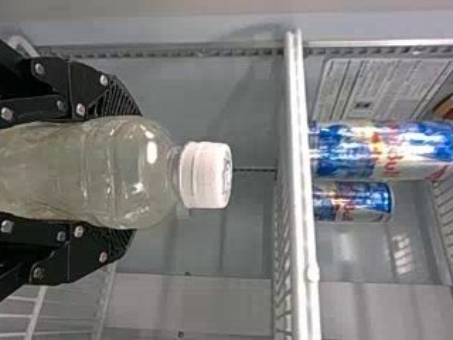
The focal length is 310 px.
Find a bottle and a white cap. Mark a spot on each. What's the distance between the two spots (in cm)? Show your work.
Bottle: pixel (101, 172), depth ≈ 12.8 cm
White cap: pixel (204, 163), depth ≈ 13.6 cm
Offset across the image ≈ 4.3 cm
Depth offset = 13.6 − 12.8 = 0.8 cm
Total distance = √(offset across the image² + depth offset²) = √(4.3² + 0.8²) = 4.4 cm
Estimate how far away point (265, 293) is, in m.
0.49
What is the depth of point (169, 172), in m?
0.14
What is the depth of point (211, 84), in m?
0.38
